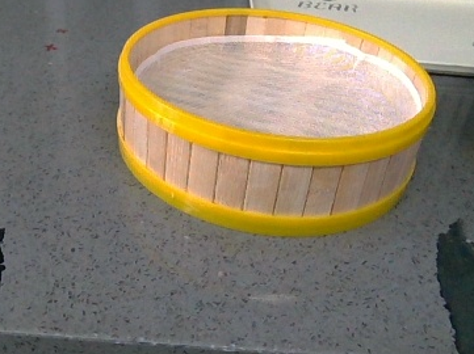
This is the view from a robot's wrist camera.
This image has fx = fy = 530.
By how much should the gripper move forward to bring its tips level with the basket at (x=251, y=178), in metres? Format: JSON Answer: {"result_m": 0.167}
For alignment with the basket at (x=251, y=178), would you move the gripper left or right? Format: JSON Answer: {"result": "right"}
